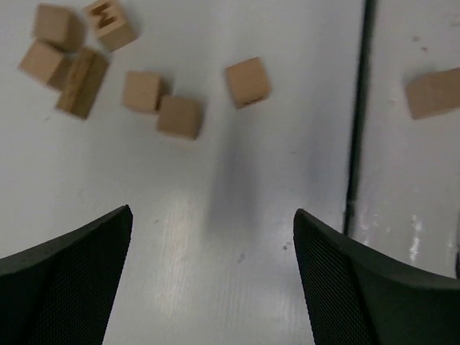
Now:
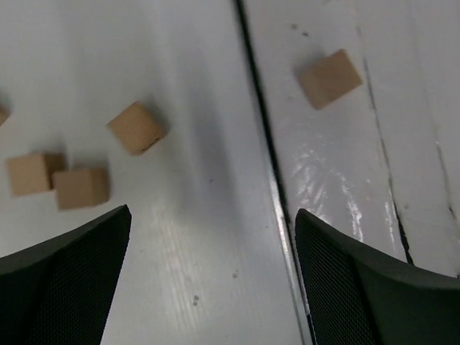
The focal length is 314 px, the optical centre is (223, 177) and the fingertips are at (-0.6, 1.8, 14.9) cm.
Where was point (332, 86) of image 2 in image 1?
[442, 98]
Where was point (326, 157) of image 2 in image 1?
[407, 166]
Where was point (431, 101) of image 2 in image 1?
out of view
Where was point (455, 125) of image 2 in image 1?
out of view
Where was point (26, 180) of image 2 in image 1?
[138, 94]
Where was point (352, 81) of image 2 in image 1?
out of view
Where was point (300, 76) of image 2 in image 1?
[408, 84]
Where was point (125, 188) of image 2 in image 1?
[214, 134]
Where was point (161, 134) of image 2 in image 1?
[265, 95]
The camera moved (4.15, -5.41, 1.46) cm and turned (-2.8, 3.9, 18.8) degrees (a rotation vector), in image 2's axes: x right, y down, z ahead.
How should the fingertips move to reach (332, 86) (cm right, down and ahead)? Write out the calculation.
In image 1: (442, 98)
Lens distortion: small
With the camera's turn undone = (442, 98) rotated by (2.8, -3.9, -18.8) degrees = (378, 23)
Disparity in y = 23 - 86 = -63 px
Pixels from centre = 23 - 177 = -154 px
Depth = (focal length × move down - pixels from centre × move ahead) / disparity = (314 × (-5.41) - (-154) × 1.46) / (-63) = (-1698.74 - (-224.84)) / (-63) = -1473.9 / (-63) = 23.4 cm
Right of the camera = (x - centre x) × depth / focal length = (332 - 223) × 23.4 / 314 = 8.1 cm
Down from the camera = (y - centre y) × depth / focal length = (86 - 177) × 23.4 / 314 = -6.8 cm
Offset = (right, down, depth) - fingertips = (8.1, -6.8, 23.4) - (-0.6, 1.8, 14.9) = (8.7, -8.6, 8.5) cm
Between the fingers? no
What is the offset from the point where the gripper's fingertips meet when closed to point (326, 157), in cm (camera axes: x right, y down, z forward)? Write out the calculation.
In image 1: (407, 166)
Lens distortion: small
With the camera's turn undone = (407, 166) rotated by (2.8, -3.9, -18.8) degrees = (366, 98)
Disparity in y = 98 - 157 = -59 px
Pixels from centre = 98 - 177 = -79 px
Depth = (focal length × move down - pixels from centre × move ahead) / disparity = (314 × (-5.41) - (-79) × 1.46) / (-59) = (-1698.74 - (-115.34)) / (-59) = -1583.4 / (-59) = 26.8 cm
Right of the camera = (x - centre x) × depth / focal length = (326 - 223) × 26.8 / 314 = 8.8 cm
Down from the camera = (y - centre y) × depth / focal length = (157 - 177) × 26.8 / 314 = -1.7 cm
Offset = (right, down, depth) - fingertips = (8.8, -1.7, 26.8) - (-0.6, 1.8, 14.9) = (9.4, -3.5, 11.9) cm
Between the fingers? no
